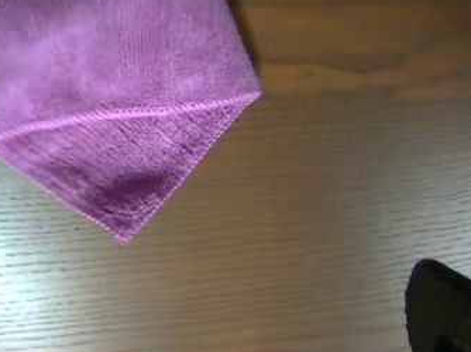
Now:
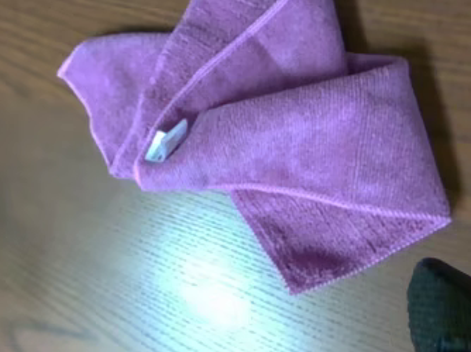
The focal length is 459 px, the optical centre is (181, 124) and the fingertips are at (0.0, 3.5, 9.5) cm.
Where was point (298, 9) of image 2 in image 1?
out of view
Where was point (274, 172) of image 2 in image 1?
[58, 98]
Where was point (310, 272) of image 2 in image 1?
[134, 205]
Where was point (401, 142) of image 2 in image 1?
[211, 17]
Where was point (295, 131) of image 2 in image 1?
[81, 32]
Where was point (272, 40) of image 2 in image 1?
out of view
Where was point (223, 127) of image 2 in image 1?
out of view
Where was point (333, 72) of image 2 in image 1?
out of view
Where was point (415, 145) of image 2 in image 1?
[224, 17]
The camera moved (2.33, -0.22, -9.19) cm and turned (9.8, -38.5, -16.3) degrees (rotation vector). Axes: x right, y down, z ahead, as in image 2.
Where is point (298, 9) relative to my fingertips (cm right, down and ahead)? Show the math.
In image 1: out of view, so can't triangulate
Depth ≈ 25.7 cm
Right of the camera = (x − centre x) × depth ÷ focal length = (298 − 181) × 25.7 ÷ 459 = 6.6 cm
Down from the camera = (y − centre y) × depth ÷ focal length = (9 − 124) × 25.7 ÷ 459 = -6.4 cm
From the fingertips = (right, down, depth) − fingertips = (6.6, -6.4, 25.7) − (0.0, 3.5, 9.5) = (6.6, -9.9, 16.2) cm
Between the fingers? no
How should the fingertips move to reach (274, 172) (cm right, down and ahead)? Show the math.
In image 1: (58, 98)
Lens distortion: small
Corrected for the turn = (58, 98) rotated by (-9.8, 38.5, 16.3) degrees = (378, 191)
Disparity in x = 378 − 274 = 104 px
Pixels from centre = 378 − 181 = 197 px
Depth = (focal length × move right − pixels from centre × move ahead) ÷ disparity = (459 × 2.33 − 197 × (-9.19)) ÷ 104 = (1069.47 − (-1810.43)) ÷ 104 = 2879.9 ÷ 104 = 27.7 cm
Right of the camera = (x − centre x) × depth ÷ focal length = (274 − 181) × 27.7 ÷ 459 = 5.6 cm
Down from the camera = (y − centre y) × depth ÷ focal length = (172 − 124) × 27.7 ÷ 459 = 2.9 cm
From the fingertips = (right, down, depth) − fingertips = (5.6, 2.9, 27.7) − (0.0, 3.5, 9.5) = (5.6, -0.6, 18.2) cm
Between the fingers? no
